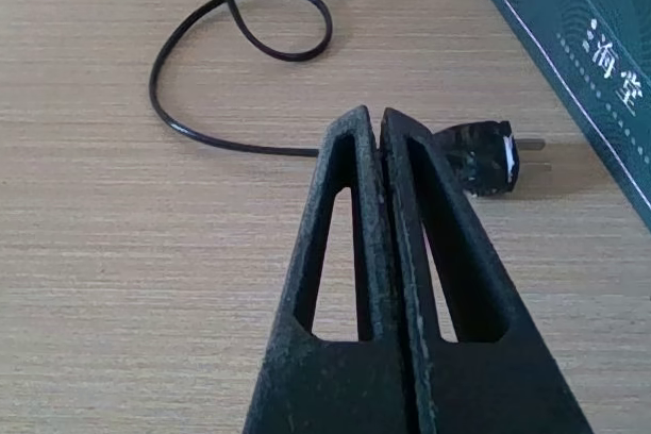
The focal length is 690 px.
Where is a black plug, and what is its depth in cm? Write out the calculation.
Location: (479, 145)
Edge pixels: (488, 121), (488, 195)
Size in pixels = 195 - 121 = 74 px
Real size ≈ 3.1 cm
Distance = focal length · real size / size in pixels = 690 · 3.1 / 74 = 28.9 cm
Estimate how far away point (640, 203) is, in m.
0.285
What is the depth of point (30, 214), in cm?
29.0
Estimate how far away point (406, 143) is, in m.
0.115
